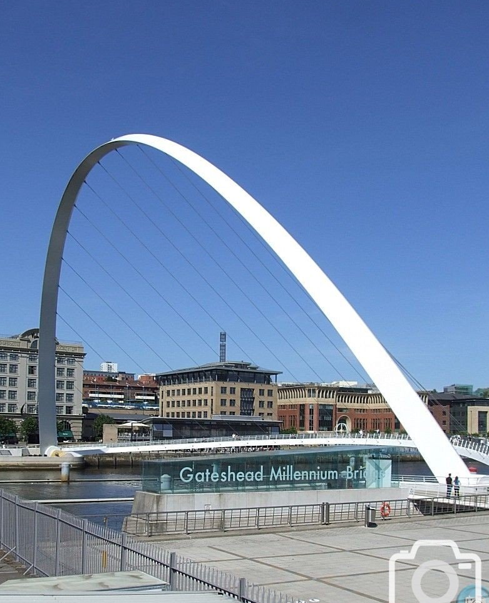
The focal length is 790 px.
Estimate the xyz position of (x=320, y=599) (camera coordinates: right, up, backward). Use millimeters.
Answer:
(1173, -4614, -12219)

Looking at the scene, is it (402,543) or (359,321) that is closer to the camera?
(402,543)

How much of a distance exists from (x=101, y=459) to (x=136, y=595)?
224 feet

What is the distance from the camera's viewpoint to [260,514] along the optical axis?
22.2 meters

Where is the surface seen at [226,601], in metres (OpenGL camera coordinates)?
(-0.19, -3.17, -8.34)

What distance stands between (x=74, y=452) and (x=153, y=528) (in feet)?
165

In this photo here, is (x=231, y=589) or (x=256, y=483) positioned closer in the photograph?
(x=231, y=589)

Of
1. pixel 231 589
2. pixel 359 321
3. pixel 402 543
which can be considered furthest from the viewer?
pixel 359 321

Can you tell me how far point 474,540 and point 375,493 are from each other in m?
6.62

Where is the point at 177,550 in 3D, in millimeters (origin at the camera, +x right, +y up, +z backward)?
(-1419, -5278, -16705)

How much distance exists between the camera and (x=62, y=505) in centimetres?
3236

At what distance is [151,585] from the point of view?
30.5 feet

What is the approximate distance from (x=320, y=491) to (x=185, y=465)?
4.82 meters

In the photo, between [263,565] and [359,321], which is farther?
[359,321]

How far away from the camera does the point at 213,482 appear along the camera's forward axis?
22990 mm

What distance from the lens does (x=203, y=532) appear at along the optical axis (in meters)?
19.3

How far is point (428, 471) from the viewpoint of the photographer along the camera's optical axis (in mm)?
69073

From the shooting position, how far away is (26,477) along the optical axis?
56531 millimetres

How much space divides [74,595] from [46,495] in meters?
36.2

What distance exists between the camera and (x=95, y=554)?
1231 centimetres

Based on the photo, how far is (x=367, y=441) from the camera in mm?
55713

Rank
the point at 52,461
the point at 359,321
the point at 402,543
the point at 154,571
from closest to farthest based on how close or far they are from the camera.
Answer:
the point at 154,571, the point at 402,543, the point at 359,321, the point at 52,461

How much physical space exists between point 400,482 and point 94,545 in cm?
1796
